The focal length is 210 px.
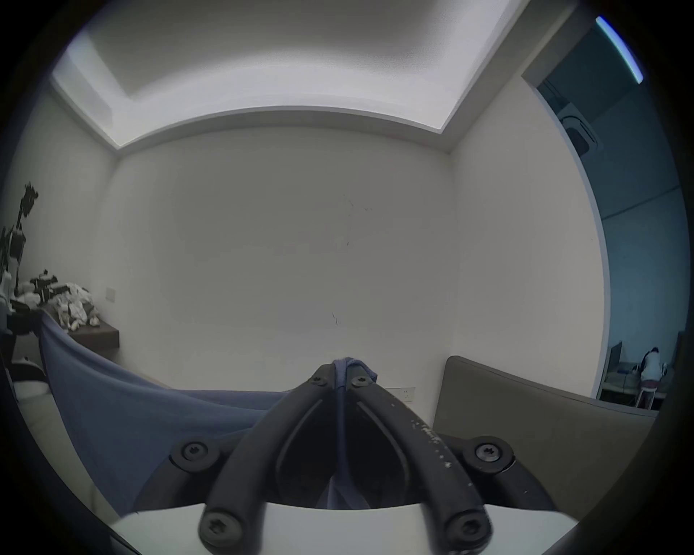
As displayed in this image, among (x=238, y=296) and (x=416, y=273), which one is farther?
(x=416, y=273)

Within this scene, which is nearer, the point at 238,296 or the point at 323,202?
the point at 238,296

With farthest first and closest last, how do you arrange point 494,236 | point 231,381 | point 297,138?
point 297,138 > point 231,381 > point 494,236

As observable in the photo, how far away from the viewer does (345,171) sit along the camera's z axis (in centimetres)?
110.8

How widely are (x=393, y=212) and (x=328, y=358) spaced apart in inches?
33.70

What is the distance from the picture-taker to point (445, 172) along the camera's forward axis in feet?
3.86

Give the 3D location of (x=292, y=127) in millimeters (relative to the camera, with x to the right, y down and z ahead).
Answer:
(-369, -1027, 1129)

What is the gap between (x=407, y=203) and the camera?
1113mm

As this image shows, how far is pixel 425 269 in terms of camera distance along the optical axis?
42.07 inches

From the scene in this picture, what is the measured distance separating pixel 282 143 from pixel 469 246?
4.267 feet

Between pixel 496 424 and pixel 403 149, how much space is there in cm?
156.0

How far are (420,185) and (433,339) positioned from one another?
0.92m

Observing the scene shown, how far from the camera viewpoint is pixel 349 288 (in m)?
1.02

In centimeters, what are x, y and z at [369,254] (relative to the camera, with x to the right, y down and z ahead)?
(11.8, -12.4, 105.4)

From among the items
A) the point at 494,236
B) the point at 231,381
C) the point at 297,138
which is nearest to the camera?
the point at 494,236

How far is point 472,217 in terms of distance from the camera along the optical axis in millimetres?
980

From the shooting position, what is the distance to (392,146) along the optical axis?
1.17 m

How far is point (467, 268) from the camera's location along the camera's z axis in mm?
1008

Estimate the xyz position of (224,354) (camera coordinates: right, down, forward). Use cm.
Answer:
(-65.3, 40.7, 92.0)

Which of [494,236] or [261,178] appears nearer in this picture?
[494,236]

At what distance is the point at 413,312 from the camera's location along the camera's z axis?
3.388 ft

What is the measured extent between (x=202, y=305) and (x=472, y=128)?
1.90 metres

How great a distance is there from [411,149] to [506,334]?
124.7 cm
